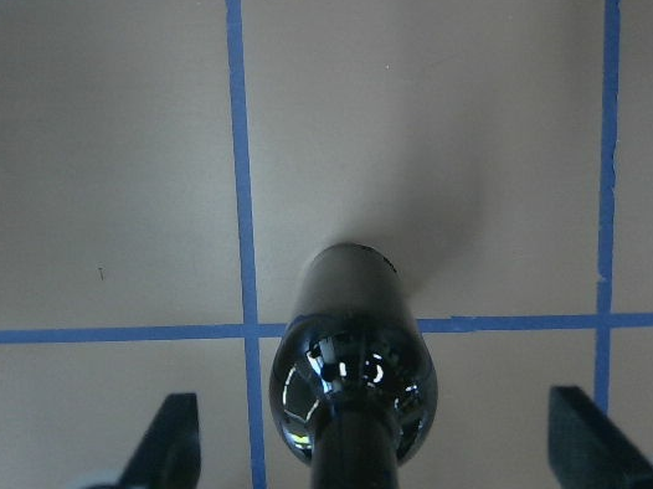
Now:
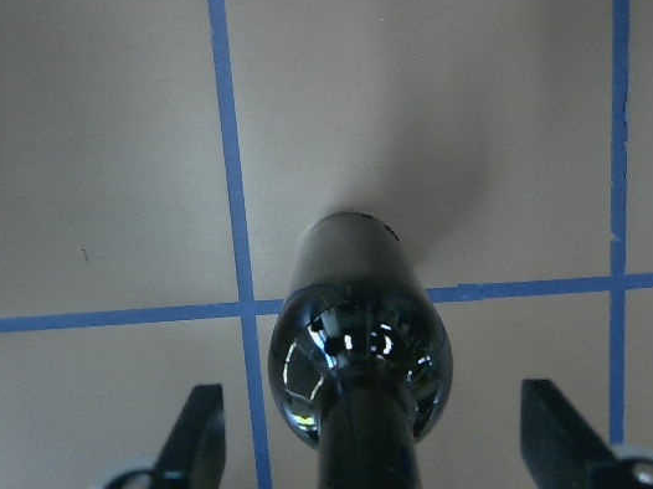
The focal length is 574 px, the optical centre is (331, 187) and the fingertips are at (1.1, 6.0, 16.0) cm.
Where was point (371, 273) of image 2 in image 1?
[367, 305]
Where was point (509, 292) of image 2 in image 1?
[499, 325]
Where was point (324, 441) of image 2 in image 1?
[316, 459]
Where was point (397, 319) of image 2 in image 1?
[388, 350]
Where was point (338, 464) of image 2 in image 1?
[327, 481]
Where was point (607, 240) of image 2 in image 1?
[594, 279]
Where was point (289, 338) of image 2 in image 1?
[290, 362]
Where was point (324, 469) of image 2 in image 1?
[315, 485]
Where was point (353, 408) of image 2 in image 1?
[343, 430]
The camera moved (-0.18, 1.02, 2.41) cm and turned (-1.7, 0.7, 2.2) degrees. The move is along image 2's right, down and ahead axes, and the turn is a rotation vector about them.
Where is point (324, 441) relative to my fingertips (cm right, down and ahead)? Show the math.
Same point in image 1: (316, 459)
Lens distortion: small
Corrected for the turn = (316, 459) rotated by (1.7, -0.7, -2.2) degrees = (319, 439)
Disparity in x = 319 - 324 = -5 px, too small to triangulate
Depth by eye ≈ 17.2 cm
Right of the camera = (x - centre x) × depth / focal length = (324 - 331) × 17.2 / 574 = -0.2 cm
Down from the camera = (y - centre y) × depth / focal length = (441 - 187) × 17.2 / 574 = 7.6 cm
Offset = (right, down, depth) - fingertips = (-0.2, 7.6, 17.2) - (1.1, 6.0, 16.0) = (-1.3, 1.6, 1.2) cm
Between the fingers? maybe
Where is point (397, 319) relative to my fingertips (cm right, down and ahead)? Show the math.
Same point in image 1: (388, 350)
Lens distortion: small
Corrected for the turn = (388, 350) rotated by (1.7, -0.7, -2.2) degrees = (386, 329)
Disparity in x = 386 - 397 = -11 px
Pixels from centre = 386 - 331 = 55 px
Depth = (focal length × move right - pixels from centre × move ahead) / disparity = (574 × (-0.18) - 55 × 2.41) / (-11) = (-103.32 - 132.55) / (-11) = -235.87 / (-11) = 21.4 cm
Right of the camera = (x - centre x) × depth / focal length = (397 - 331) × 21.4 / 574 = 2.5 cm
Down from the camera = (y - centre y) × depth / focal length = (319 - 187) × 21.4 / 574 = 4.9 cm
Offset = (right, down, depth) - fingertips = (2.5, 4.9, 21.4) - (1.1, 6.0, 16.0) = (1.4, -1.1, 5.4) cm
Between the fingers? no
